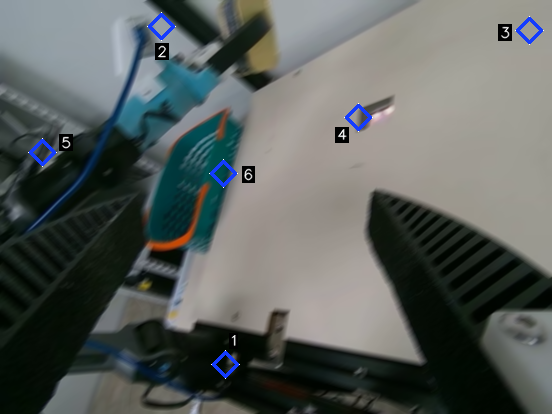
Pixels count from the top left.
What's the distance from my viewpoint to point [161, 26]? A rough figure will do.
32 inches
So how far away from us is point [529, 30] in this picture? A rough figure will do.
17 inches
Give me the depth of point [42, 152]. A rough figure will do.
44 inches
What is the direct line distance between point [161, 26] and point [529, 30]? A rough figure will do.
30 inches
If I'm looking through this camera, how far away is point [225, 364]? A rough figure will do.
23 inches
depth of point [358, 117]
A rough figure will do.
24 inches
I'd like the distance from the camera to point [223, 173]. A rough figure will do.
32 inches
